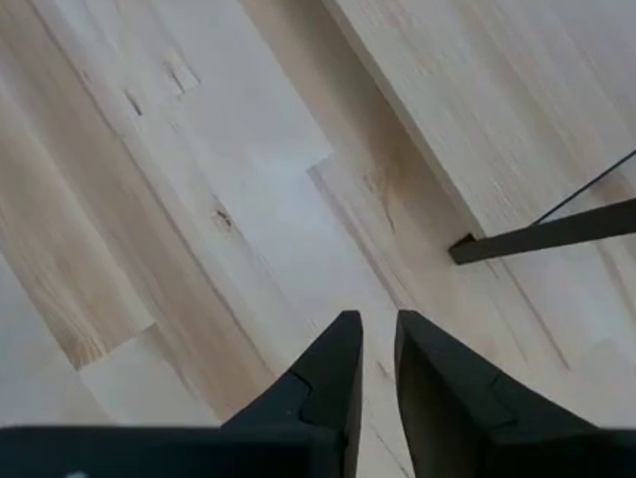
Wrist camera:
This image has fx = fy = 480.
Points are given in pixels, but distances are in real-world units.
The distance separating pixel (5, 110) and pixel (346, 9) is roughly 18 cm.
Looking through the camera, pixel (214, 17) is about 28 cm away.
The depth at pixel (383, 308) is 27 cm.
The z-distance from the camera to pixel (5, 110) is 25 cm.
Taking depth into account, pixel (276, 355) and pixel (358, 34) are 17 cm apart.
